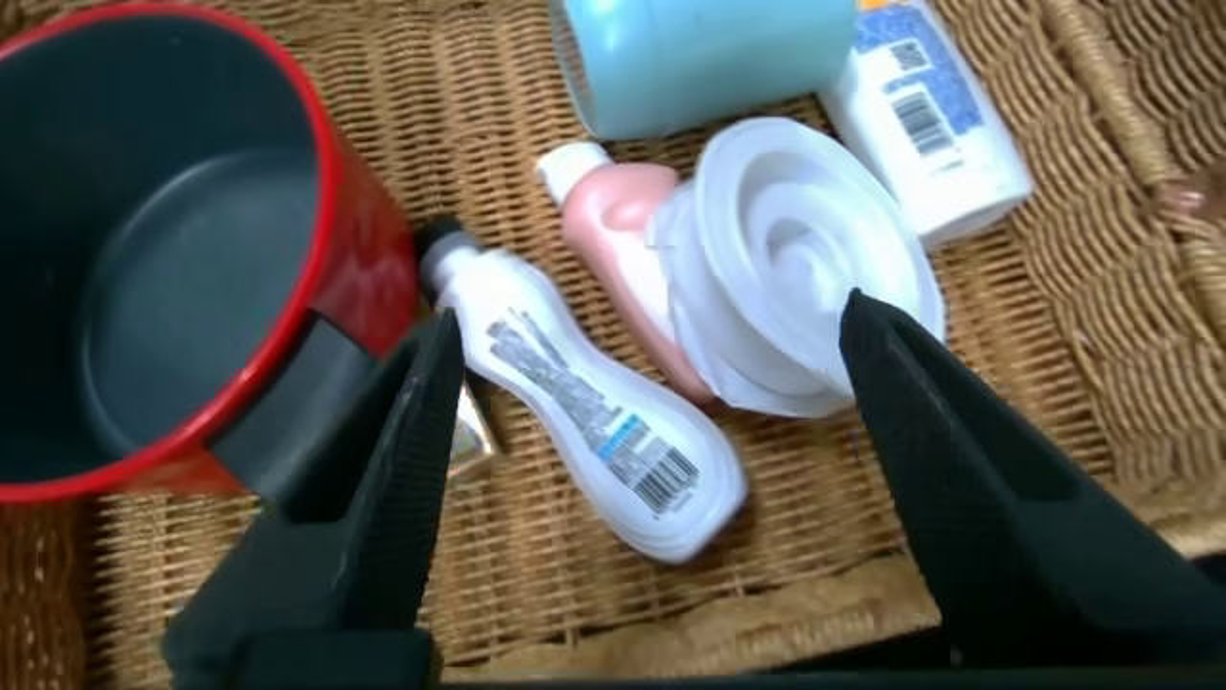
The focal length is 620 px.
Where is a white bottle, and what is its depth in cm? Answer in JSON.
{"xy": [648, 453], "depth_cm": 20.0}
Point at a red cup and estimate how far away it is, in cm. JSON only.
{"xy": [211, 271], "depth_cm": 23.1}
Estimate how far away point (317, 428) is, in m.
0.154
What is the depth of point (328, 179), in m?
0.160
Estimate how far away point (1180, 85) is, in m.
0.261
